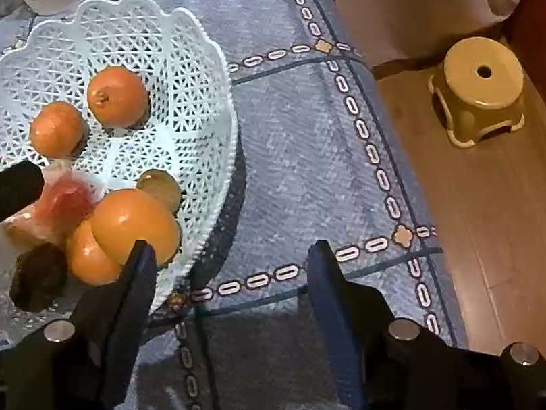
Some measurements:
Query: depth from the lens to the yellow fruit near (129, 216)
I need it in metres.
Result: It's 0.190 m away.
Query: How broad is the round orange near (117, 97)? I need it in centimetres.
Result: Roughly 3.6 cm.
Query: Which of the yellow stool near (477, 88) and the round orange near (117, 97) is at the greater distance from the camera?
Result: the yellow stool
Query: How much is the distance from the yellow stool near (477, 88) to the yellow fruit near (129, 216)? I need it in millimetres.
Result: They're about 845 mm apart.
